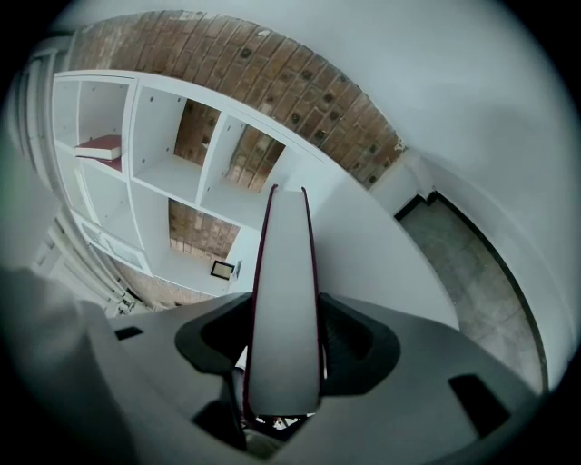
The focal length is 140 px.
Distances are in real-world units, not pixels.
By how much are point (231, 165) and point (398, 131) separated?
79.0 centimetres

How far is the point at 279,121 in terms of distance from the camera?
0.461 meters

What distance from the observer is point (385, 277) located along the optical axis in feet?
0.385

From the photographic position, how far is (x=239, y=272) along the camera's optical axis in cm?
74.1

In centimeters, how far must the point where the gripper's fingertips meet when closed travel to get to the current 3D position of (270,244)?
4.1

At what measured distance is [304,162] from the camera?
42.5 cm

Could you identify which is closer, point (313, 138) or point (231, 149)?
point (231, 149)

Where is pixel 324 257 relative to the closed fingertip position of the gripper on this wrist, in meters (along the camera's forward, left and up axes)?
(0.101, -0.062, 0.009)

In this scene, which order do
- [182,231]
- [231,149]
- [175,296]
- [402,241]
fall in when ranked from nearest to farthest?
[402,241] → [231,149] → [182,231] → [175,296]

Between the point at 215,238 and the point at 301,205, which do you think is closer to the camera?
the point at 301,205

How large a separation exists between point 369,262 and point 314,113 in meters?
0.577

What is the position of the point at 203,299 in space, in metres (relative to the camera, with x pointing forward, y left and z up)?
(1.727, 1.260, -1.041)

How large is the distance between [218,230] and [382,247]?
0.899 metres

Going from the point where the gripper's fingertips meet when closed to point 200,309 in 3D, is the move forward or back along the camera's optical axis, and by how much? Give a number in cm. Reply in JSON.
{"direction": "back", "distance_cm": 5.0}

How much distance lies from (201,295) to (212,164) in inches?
78.51

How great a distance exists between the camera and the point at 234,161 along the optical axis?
55.9 centimetres

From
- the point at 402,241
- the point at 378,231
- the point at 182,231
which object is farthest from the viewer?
the point at 182,231

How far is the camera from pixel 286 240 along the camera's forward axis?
0.355 feet

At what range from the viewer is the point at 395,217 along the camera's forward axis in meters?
0.781

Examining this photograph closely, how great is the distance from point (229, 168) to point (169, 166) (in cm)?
26.1

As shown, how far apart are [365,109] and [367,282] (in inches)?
26.35

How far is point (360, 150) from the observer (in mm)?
545

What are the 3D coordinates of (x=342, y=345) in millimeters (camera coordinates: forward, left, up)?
(61, -30, -65)

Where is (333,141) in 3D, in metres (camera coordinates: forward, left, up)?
(0.520, -0.193, 0.379)

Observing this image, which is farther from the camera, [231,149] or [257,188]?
[257,188]

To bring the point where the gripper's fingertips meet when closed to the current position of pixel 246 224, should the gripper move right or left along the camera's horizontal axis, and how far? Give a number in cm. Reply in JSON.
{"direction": "left", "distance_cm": 12.5}

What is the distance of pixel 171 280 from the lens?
702 millimetres
